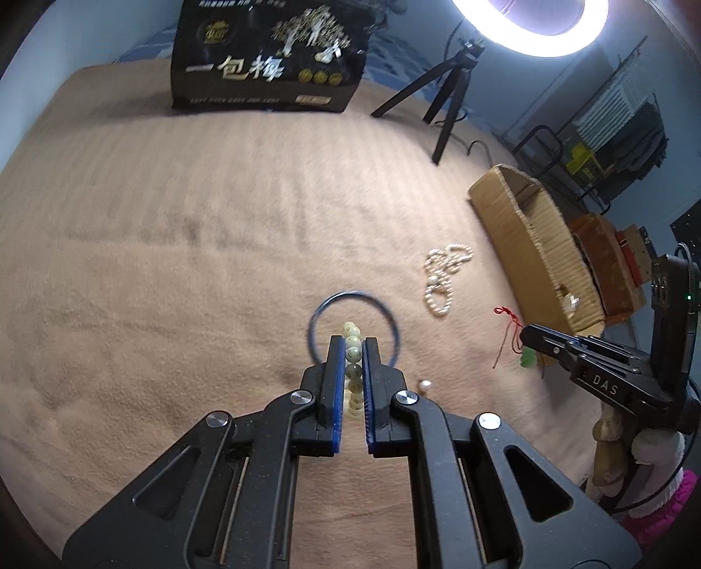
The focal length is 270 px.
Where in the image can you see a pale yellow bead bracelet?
(352, 350)

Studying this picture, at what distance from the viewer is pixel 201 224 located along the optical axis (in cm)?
18.6

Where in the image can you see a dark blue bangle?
[354, 294]

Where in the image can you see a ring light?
(530, 26)

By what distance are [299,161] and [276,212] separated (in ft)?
0.243

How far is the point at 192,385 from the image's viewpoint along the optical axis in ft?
0.449

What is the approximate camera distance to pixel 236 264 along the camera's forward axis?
18.4 cm

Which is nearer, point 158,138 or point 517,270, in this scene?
point 158,138

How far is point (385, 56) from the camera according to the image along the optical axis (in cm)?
65.6

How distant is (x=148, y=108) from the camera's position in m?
0.212

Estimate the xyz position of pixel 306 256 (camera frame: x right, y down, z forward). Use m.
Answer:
(-0.034, -0.015, 0.209)

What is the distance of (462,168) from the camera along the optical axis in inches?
15.45

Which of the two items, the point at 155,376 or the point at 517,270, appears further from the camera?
the point at 517,270

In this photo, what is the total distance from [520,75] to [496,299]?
6.666 ft

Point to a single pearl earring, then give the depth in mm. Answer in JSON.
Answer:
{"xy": [426, 385], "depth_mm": 189}

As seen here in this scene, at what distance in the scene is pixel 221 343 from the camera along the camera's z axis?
0.512 feet

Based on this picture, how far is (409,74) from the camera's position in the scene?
62.4 cm

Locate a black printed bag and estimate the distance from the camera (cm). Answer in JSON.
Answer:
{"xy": [267, 57], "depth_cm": 22.0}

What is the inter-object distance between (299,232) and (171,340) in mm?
129

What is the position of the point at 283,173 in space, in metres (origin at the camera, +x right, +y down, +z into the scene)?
(-0.064, -0.098, 0.240)

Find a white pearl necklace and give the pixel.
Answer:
(445, 273)

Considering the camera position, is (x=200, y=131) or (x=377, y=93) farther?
(x=377, y=93)

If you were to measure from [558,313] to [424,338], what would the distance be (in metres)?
0.162
